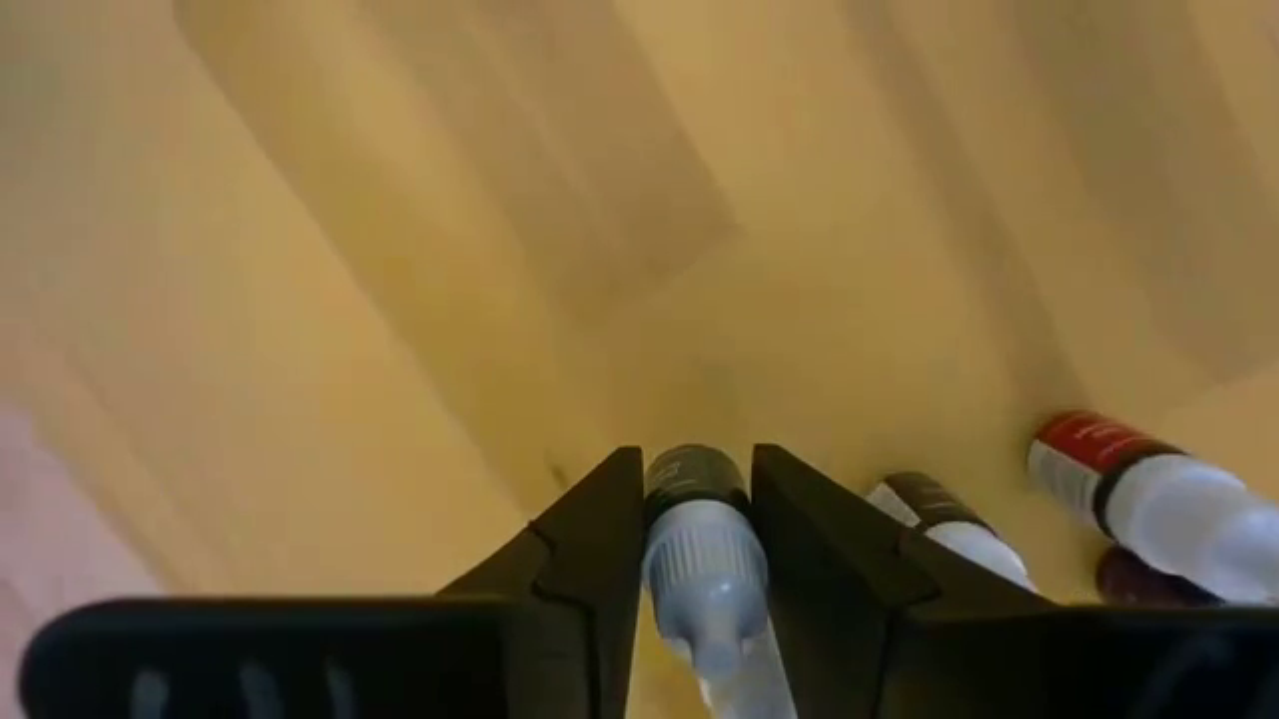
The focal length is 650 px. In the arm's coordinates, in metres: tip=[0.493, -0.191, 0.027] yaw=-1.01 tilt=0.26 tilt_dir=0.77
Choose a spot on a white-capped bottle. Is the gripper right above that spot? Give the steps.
White-capped bottle: pixel (1174, 508)
Where the gripper would land: (704, 478)
Offset right in the picture ≈ 0.068 m
Offset up in the picture ≈ 0.000 m
Picture right, in the arm's axes = (cos(yaw), sin(yaw)) = (cos(-1.01), sin(-1.01)) = (0.532, -0.847)
Picture up, in the arm's axes = (-sin(yaw), cos(yaw)) = (0.847, 0.532)
Move = offset right × picture right + offset up × picture up = 0.068 × (0.532, -0.847) + 0.000 × (0.847, 0.532) = (0.036, -0.058) m
New position = tip + move = (0.493, -0.191) + (0.036, -0.058) = (0.529, -0.249) m
Distance to move = √(0.036² + (-0.058)²) = 0.068 m
Lined up (within 0.02 m)? 0.068 ≥ 0.02, so no
